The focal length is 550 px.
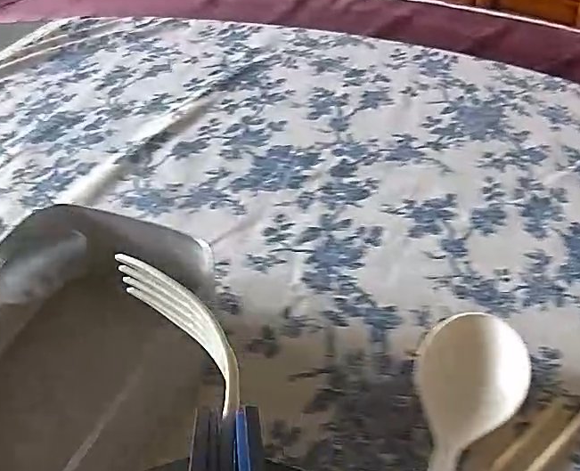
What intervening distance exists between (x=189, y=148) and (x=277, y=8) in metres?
0.709

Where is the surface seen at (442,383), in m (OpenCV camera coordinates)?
(0.074, 0.068, 0.248)

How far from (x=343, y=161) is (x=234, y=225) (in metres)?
0.104

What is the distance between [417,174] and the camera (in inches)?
15.58

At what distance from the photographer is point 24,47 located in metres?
0.661

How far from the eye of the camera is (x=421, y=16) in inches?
38.56

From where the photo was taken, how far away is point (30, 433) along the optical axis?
238 millimetres

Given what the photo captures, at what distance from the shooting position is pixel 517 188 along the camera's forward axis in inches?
15.05

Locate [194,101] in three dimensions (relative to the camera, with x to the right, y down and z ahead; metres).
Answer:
(-0.085, -0.124, 0.487)

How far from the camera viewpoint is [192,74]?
539mm

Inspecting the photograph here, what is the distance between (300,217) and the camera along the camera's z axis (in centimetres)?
35.9

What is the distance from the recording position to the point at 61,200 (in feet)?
1.260

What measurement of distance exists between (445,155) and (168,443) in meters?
0.297

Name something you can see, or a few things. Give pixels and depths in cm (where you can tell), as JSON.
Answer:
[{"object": "white fork", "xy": [180, 304]}, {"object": "white spoon", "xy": [469, 374], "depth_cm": 24.8}]

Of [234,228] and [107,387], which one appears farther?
[234,228]

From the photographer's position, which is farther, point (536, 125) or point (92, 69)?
point (92, 69)

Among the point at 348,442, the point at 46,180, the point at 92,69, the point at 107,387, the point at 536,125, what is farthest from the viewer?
the point at 92,69

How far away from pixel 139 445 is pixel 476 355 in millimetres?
166
